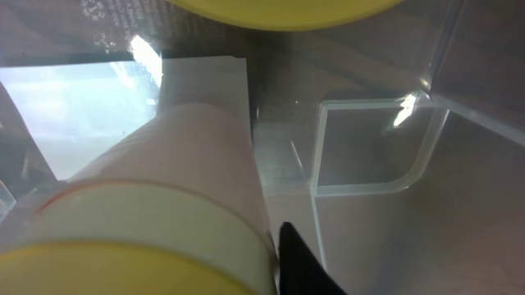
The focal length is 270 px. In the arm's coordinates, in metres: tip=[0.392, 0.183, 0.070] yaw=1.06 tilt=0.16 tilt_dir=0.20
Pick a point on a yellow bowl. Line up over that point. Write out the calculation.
Yellow bowl: pixel (296, 13)
Going straight down, the gripper lands at: (247, 135)
Offset right in the picture ≈ 0.010 m
Offset up in the picture ≈ 0.073 m
Picture right, in the arm's axes = (cos(yaw), sin(yaw)) = (cos(1.06), sin(1.06)) = (0.489, 0.872)
Picture up, in the arm's axes = (-sin(yaw), cos(yaw)) = (-0.872, 0.489)
Move = offset right × picture right + offset up × picture up = 0.010 × (0.489, 0.872) + 0.073 × (-0.872, 0.489) = (-0.059, 0.044) m
New position = tip + move = (0.392, 0.183) + (-0.059, 0.044) = (0.333, 0.227) m
Distance to move = √((-0.059)² + 0.044²) = 0.074 m
Lined up to begin with (within 0.02 m)? 0.074 ≥ 0.02, so no
